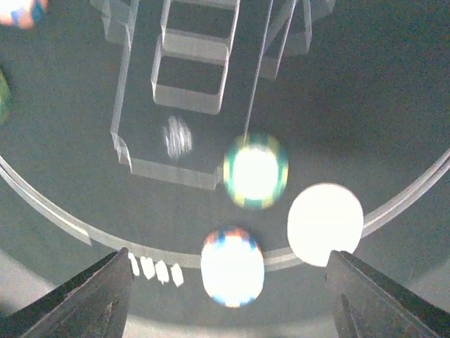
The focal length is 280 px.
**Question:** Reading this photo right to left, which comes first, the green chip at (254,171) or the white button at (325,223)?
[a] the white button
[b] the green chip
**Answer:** a

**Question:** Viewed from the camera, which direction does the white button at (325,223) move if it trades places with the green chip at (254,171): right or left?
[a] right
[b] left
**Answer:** b

